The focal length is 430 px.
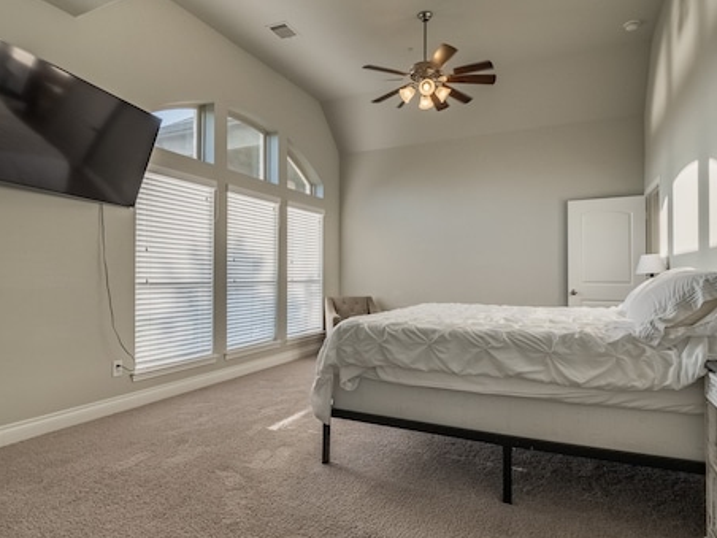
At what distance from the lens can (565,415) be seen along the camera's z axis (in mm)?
2090

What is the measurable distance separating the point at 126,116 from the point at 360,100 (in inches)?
133

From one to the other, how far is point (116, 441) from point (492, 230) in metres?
4.70

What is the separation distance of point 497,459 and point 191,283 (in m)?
3.13

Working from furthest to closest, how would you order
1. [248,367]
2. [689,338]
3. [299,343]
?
[299,343] > [248,367] > [689,338]

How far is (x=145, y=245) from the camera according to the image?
3852 millimetres

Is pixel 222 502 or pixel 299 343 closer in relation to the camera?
pixel 222 502

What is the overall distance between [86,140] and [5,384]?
5.64ft

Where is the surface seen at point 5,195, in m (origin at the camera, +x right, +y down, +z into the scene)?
(-2.32, -0.48, 2.94)

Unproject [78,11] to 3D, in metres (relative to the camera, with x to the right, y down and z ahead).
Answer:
(-2.05, -1.89, 3.24)

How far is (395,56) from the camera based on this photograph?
474cm

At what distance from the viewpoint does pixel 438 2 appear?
3758mm

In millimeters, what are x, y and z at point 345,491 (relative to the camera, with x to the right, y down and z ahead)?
(-66, 1153, 2276)

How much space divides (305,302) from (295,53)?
10.2ft

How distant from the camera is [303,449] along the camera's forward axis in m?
2.81

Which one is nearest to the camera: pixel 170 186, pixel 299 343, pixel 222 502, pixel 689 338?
pixel 689 338

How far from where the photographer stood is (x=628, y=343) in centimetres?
194

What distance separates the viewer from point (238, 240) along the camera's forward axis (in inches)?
191

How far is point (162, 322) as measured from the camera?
13.1 ft

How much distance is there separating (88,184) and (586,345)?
3.40m

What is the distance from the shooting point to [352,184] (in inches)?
261

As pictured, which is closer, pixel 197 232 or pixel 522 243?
pixel 197 232

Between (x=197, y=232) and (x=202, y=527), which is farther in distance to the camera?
(x=197, y=232)
